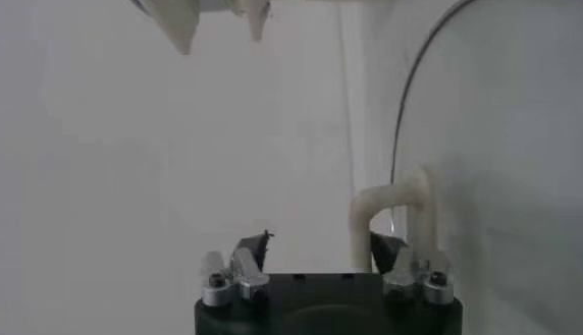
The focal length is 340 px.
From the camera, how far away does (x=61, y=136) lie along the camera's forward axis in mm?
557

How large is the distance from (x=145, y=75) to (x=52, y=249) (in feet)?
1.065

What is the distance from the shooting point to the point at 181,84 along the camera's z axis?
23.08 inches

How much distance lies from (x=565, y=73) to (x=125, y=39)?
62.0cm

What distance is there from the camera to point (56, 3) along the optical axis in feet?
1.823

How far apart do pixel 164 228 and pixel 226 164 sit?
0.492ft

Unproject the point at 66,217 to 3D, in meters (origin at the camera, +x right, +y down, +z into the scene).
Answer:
(-0.370, 0.082, 0.558)

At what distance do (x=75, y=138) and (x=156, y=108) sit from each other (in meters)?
0.139

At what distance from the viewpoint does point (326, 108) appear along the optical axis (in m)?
0.607

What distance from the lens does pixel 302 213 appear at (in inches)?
23.47

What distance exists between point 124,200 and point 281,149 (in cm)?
27.7

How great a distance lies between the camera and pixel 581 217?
0.129m

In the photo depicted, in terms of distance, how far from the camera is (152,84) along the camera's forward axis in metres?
0.576

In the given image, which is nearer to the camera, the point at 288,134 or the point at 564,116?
the point at 564,116

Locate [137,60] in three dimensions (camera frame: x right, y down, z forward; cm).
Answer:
(-26.3, -18.2, 57.5)

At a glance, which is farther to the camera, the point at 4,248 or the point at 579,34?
the point at 4,248

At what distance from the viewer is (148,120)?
0.570 m

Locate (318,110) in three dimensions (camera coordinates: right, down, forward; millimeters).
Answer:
(49, -102, 605)

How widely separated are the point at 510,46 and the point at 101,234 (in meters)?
0.607

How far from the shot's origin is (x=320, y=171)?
0.603 m

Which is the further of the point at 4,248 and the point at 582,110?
the point at 4,248
